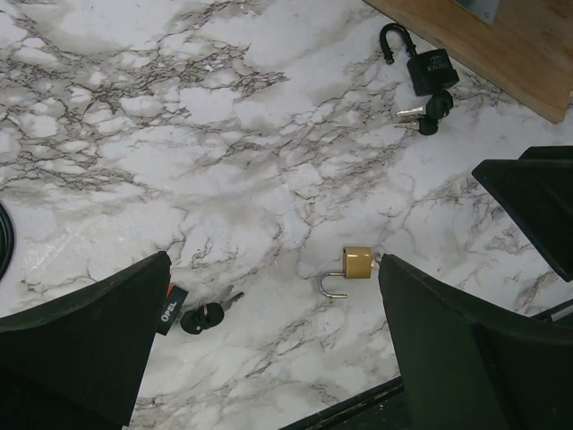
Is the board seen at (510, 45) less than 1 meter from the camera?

Yep

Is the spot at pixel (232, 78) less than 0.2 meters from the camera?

Nope

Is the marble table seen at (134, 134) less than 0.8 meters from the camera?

Yep

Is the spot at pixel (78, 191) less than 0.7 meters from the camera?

Yep

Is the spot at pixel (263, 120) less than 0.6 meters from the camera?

Yep

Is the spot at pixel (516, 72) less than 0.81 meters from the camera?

Yep

